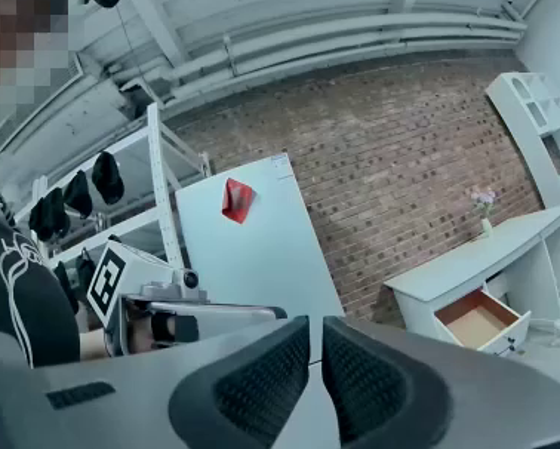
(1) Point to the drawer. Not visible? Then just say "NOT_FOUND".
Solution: x=482, y=320
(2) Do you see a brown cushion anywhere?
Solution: nope
